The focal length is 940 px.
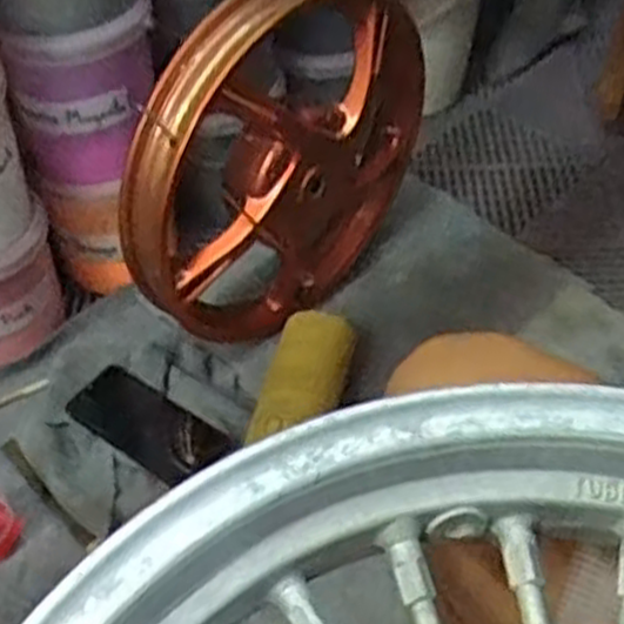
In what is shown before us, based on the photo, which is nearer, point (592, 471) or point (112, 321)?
point (592, 471)

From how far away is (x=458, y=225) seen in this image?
1.162m

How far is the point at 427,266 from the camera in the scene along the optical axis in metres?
1.082

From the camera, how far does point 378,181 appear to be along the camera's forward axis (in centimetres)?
107.5

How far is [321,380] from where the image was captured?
931 millimetres

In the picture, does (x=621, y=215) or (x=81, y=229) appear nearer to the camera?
(x=81, y=229)

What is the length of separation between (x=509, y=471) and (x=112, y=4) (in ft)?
2.223

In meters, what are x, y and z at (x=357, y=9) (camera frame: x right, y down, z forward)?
(0.042, -0.279, 0.882)

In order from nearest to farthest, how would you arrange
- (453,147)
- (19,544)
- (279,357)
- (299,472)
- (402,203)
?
(299,472) < (19,544) < (279,357) < (402,203) < (453,147)

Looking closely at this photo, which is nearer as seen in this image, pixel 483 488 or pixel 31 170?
pixel 483 488

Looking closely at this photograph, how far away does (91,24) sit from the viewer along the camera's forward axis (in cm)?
84.9

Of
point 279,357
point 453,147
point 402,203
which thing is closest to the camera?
point 279,357

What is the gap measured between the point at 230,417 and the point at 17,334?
0.248 meters

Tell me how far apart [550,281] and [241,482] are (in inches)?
33.91

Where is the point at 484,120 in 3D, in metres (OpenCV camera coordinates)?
(0.234, -0.259, 1.298)

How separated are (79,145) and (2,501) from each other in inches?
13.93

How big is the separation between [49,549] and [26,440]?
0.372ft

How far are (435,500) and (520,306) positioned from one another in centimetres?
78.4

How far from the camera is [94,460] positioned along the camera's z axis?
90.8cm

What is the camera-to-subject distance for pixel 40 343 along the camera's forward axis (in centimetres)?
100.0

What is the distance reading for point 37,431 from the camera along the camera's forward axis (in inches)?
35.74

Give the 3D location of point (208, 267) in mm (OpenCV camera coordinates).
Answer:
(-96, -41, 864)

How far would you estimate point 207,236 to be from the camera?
1.104 m
